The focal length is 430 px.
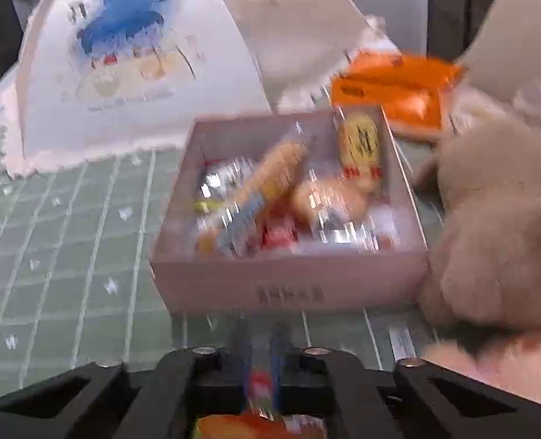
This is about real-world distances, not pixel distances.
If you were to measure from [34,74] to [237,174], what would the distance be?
0.35m

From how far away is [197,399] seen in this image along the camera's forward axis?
0.08m

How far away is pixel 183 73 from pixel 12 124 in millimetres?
373

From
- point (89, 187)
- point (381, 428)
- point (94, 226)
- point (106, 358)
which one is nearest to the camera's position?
point (381, 428)

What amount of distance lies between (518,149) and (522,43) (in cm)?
100.5

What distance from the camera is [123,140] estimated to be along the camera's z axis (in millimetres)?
544

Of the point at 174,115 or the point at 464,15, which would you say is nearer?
the point at 174,115

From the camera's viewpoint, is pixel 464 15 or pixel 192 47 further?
pixel 464 15

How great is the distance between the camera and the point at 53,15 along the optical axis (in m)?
0.52

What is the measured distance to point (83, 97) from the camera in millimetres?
537

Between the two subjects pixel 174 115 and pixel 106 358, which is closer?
pixel 106 358

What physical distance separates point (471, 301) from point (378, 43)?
623 mm

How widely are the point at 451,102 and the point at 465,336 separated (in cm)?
24.0

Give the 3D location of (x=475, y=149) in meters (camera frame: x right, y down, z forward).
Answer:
(0.167, -0.057, 0.326)

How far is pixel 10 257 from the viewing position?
1.372 ft

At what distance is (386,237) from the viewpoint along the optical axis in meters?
0.37

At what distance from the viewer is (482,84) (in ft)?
3.99

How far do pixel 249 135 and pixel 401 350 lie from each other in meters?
0.26

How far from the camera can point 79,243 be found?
1.381 ft

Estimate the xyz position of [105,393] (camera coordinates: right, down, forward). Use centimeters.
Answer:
(-3.1, 3.3, 7.4)

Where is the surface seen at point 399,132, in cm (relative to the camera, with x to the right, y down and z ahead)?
(14.8, -10.0, 47.8)

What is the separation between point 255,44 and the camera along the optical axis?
547 millimetres

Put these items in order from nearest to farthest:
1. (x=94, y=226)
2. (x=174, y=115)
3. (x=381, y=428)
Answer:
(x=381, y=428)
(x=94, y=226)
(x=174, y=115)
